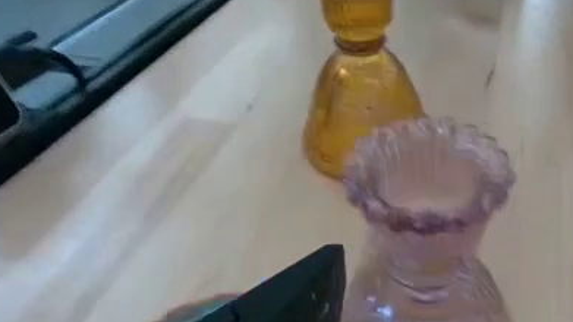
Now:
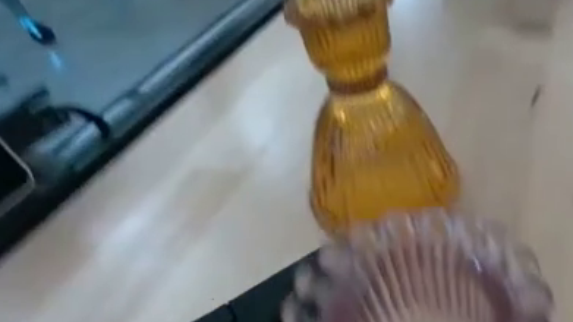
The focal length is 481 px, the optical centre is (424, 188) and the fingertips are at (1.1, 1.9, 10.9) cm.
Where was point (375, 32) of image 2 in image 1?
[385, 5]
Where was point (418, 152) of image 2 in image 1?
[403, 111]
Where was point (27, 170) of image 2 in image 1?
[17, 107]
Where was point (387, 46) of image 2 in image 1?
[390, 18]
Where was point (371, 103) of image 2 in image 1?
[368, 64]
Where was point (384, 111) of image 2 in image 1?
[378, 73]
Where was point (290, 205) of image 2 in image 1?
[282, 152]
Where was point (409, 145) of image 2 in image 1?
[396, 104]
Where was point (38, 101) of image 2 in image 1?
[26, 42]
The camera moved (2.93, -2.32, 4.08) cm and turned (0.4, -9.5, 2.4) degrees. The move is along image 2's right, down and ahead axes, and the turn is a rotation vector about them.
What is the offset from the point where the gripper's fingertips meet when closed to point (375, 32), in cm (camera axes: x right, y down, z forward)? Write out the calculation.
Same point in image 1: (385, 5)
Lens distortion: small
With the camera's turn undone = (385, 5) rotated by (-0.4, 9.5, -2.4) degrees = (457, 9)
Shift in x = 457 − 375 = 82 px
Pixels from centre = 457 − 424 = 33 px
Depth = (focal length × move right − pixels from centre × move ahead) / shift = (481 × 2.93 − 33 × 4.08) / 82 = (1409.33 − 134.64) / 82 = 1274.69 / 82 = 15.5 cm
Right of the camera = (x − centre x) × depth / focal length = (375 − 424) × 15.5 / 481 = -1.6 cm
Down from the camera = (y − centre y) × depth / focal length = (32 − 188) × 15.5 / 481 = -5.0 cm
Offset = (right, down, depth) − fingertips = (-1.6, -5.0, 15.5) − (1.1, 1.9, 10.9) = (-2.7, -6.9, 4.6) cm
Would closing now pinch that exact spot? no
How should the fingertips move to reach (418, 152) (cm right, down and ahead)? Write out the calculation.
Same point in image 1: (403, 111)
Lens distortion: small
With the camera's turn undone = (403, 111) rotated by (-0.4, 9.5, -2.4) degrees = (480, 113)
Shift in x = 480 − 418 = 62 px
Pixels from centre = 480 − 424 = 56 px
Depth = (focal length × move right − pixels from centre × move ahead) / shift = (481 × 2.93 − 56 × 4.08) / 62 = (1409.33 − 228.48) / 62 = 1180.85 / 62 = 19.0 cm
Right of the camera = (x − centre x) × depth / focal length = (418 − 424) × 19.0 / 481 = -0.2 cm
Down from the camera = (y − centre y) × depth / focal length = (152 − 188) × 19.0 / 481 = -1.4 cm
Offset = (right, down, depth) − fingertips = (-0.2, -1.4, 19.0) − (1.1, 1.9, 10.9) = (-1.3, -3.3, 8.1) cm
Would closing now pinch that exact spot? no
